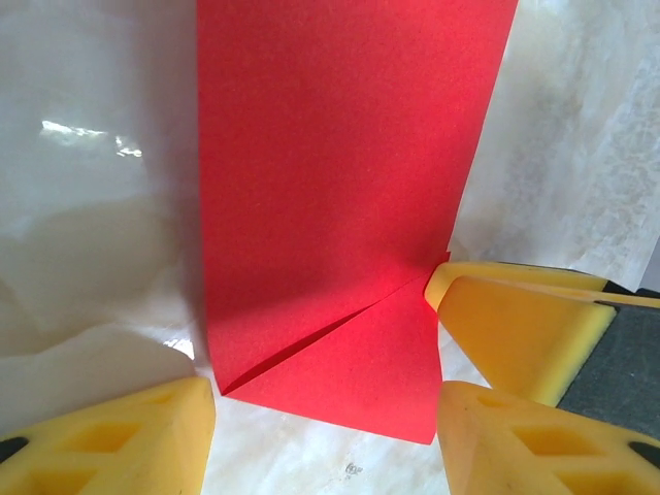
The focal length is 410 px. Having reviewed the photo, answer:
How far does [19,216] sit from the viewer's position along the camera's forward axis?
0.207ft

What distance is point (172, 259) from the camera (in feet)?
0.270

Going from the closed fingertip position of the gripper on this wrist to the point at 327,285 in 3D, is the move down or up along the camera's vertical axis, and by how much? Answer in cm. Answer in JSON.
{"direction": "up", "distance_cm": 2.5}

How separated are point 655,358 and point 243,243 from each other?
0.284 feet

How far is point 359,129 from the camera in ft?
0.328

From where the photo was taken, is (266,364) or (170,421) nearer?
(170,421)

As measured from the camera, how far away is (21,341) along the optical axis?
6.9 centimetres

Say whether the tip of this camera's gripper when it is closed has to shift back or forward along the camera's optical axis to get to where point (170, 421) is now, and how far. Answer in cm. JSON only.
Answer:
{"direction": "back", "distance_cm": 2.3}

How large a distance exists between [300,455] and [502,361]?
0.074 meters

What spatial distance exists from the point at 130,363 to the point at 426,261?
96mm

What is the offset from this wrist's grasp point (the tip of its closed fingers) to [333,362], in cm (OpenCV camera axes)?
(0.2, 0.0, 3.1)

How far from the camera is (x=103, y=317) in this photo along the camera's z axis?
7.7 cm

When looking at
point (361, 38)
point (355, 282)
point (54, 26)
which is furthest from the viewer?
point (355, 282)

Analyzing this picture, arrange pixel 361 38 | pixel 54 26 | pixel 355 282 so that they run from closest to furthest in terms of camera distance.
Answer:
pixel 54 26
pixel 361 38
pixel 355 282

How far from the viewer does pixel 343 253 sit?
0.110 metres

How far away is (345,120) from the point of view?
9.7cm

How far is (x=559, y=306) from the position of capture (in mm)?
82

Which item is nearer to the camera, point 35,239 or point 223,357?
point 35,239

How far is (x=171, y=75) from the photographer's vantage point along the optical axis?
71mm

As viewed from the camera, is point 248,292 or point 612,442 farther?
point 248,292

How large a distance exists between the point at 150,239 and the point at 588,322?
0.087 metres

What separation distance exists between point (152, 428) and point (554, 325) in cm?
7.9

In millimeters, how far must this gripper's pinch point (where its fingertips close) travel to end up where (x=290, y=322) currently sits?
22

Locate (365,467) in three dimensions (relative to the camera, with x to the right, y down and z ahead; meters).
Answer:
(0.017, 0.087, 0.162)

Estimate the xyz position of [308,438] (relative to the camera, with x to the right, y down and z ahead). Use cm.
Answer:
(-0.5, 6.1, 13.1)

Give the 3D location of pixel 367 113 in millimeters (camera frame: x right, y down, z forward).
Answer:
(11, -34, 100)

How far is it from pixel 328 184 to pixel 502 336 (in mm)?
54
